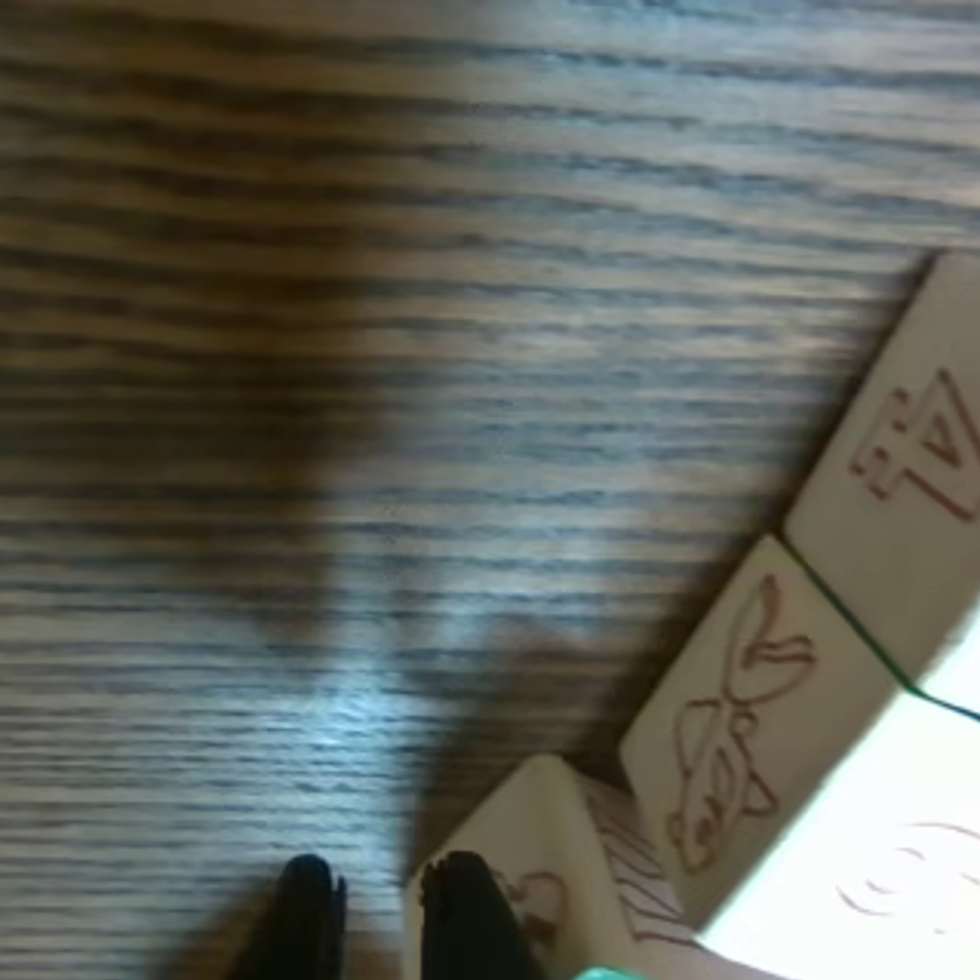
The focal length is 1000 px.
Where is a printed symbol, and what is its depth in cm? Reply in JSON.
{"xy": [923, 446], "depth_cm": 8.4}
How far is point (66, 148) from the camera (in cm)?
8.5
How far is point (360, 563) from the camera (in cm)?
10.4
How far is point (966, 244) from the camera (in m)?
0.090
